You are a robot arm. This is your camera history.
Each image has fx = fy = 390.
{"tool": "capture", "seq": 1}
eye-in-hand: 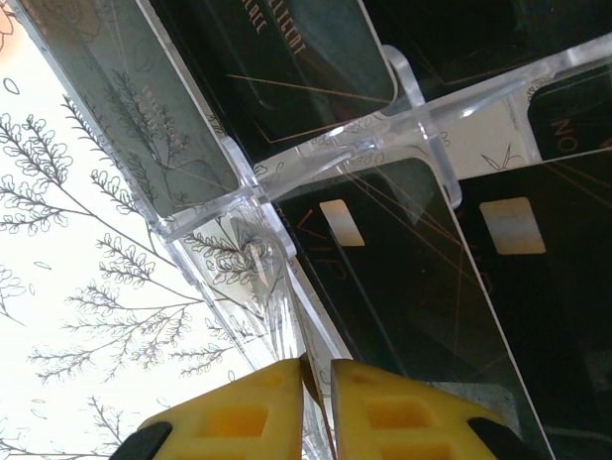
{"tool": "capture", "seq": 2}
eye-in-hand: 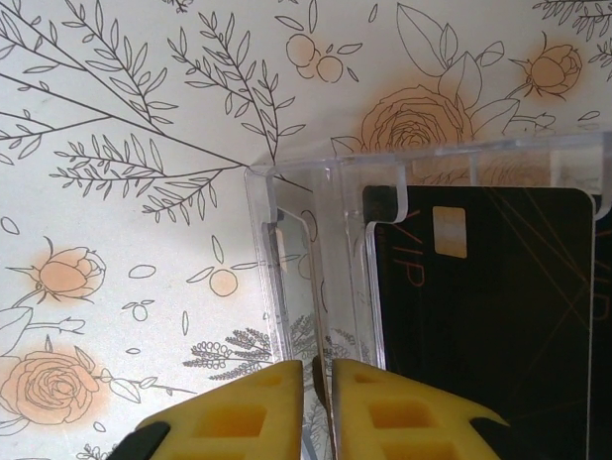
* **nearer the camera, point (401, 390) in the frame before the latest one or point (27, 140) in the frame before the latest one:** point (401, 390) in the frame before the latest one
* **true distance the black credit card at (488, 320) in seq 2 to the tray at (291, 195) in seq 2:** 6.9 cm
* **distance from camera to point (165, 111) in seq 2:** 11.6 cm
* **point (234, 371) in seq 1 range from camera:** 13.4 cm
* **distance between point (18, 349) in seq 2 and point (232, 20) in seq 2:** 12.1 cm
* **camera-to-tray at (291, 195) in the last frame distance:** 12.5 cm
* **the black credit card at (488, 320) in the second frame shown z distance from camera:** 7.9 cm
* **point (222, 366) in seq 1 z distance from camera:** 13.3 cm
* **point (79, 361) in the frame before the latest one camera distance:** 12.3 cm
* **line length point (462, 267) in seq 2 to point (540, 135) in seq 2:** 8.3 cm
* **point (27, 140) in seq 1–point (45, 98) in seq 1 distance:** 1.3 cm
